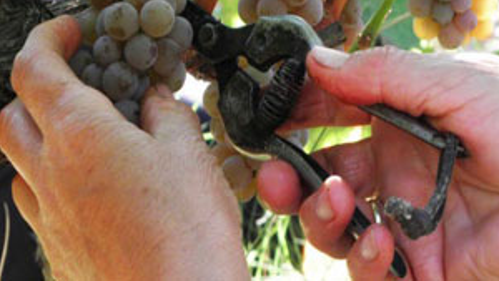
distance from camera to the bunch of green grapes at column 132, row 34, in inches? About 22.3 inches
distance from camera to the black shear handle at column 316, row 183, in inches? About 22.7 inches
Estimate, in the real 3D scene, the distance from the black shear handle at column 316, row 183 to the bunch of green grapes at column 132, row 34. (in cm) About 9.8 centimetres
